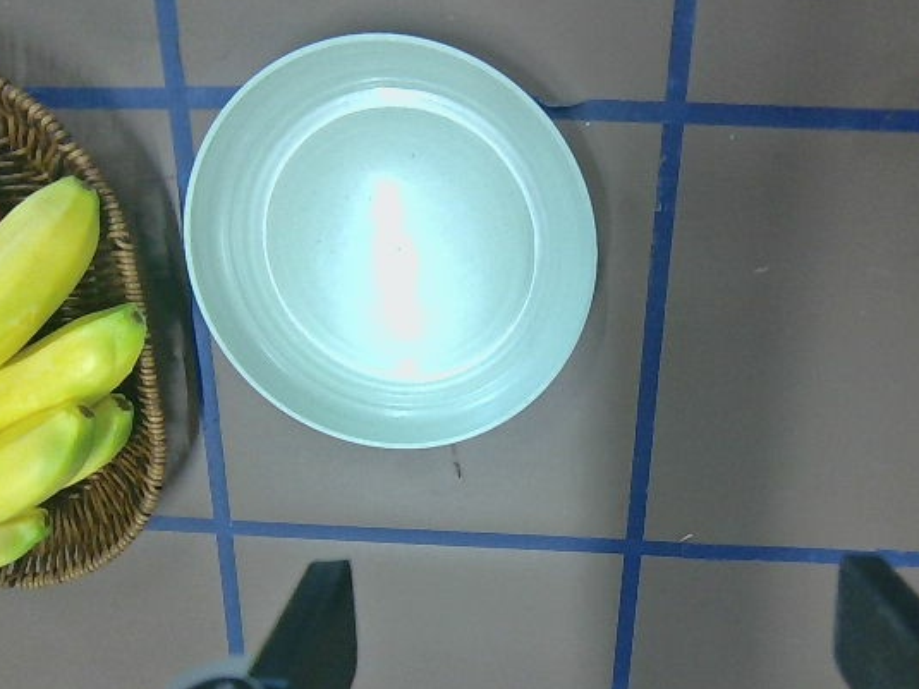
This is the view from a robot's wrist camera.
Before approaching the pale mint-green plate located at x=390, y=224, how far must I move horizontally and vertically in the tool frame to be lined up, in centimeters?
Left 8.9 cm / up 6.3 cm
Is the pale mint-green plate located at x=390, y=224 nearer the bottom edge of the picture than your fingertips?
No
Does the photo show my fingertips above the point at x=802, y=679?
Yes
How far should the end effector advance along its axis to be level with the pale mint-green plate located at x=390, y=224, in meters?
About 0.252 m
